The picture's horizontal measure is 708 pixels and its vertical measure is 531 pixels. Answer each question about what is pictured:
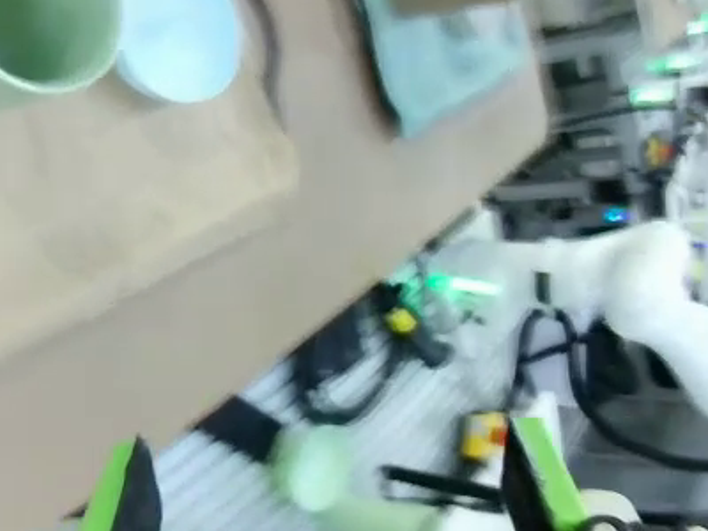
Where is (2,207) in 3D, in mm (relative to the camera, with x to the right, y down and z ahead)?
(-235, -37, 387)

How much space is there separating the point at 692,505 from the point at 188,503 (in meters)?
3.437

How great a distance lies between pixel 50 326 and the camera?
1.323ft

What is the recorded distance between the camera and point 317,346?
843 mm

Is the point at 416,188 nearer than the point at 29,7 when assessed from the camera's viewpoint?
No

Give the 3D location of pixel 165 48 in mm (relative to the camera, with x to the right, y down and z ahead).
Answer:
(-134, -156, 430)

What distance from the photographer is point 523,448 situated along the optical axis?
12.0 cm

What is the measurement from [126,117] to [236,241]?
15.5 cm

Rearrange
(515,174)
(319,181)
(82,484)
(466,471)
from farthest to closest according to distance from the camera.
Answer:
(515,174) > (466,471) > (319,181) > (82,484)

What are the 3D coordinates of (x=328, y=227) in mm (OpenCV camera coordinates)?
(-26, -39, 659)

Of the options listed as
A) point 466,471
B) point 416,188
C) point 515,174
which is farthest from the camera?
point 515,174

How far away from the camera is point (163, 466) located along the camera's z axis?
0.671 metres

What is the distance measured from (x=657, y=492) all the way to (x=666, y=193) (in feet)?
6.437

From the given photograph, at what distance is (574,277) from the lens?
0.970 meters

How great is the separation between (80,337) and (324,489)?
46.4cm

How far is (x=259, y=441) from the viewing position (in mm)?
770

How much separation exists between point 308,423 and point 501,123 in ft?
1.748

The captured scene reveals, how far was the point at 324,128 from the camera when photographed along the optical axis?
2.137ft

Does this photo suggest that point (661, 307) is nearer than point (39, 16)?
No

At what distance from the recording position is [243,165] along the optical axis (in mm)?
541

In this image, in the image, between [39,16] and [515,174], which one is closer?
[39,16]

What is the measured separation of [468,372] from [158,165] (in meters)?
0.836

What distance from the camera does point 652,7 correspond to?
1.888 m
